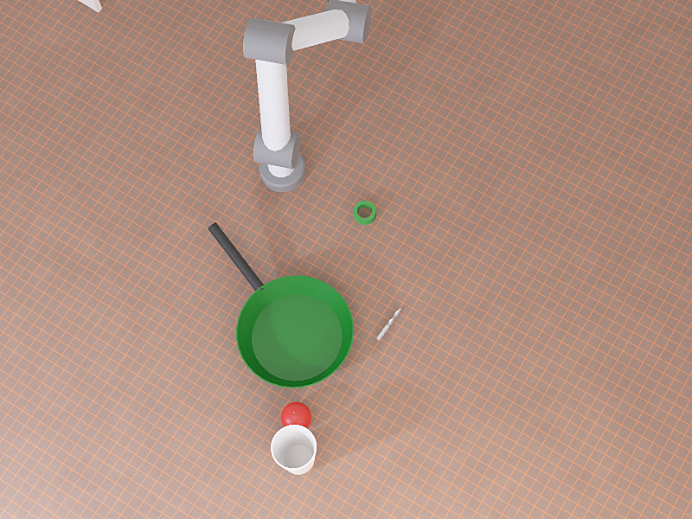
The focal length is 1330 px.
Looking through the camera, the pan at (290, 326) is about 2.73 metres away.
The vector from the cup at (294, 449) to the pan at (290, 326) has a length of 0.26 metres.
In the real scene, pixel (275, 292) and pixel (241, 35) are separated by 0.63 metres, point to point.
Along the camera's viewing axis, pixel (400, 273) is 2.76 metres out.
The z-distance from the camera to the cup at (294, 449) is 2.63 metres.
The segment joining pixel (400, 273) and pixel (334, 324) has a length of 0.18 metres.
The vector from pixel (592, 323) to pixel (299, 297) has a length of 0.60 metres.
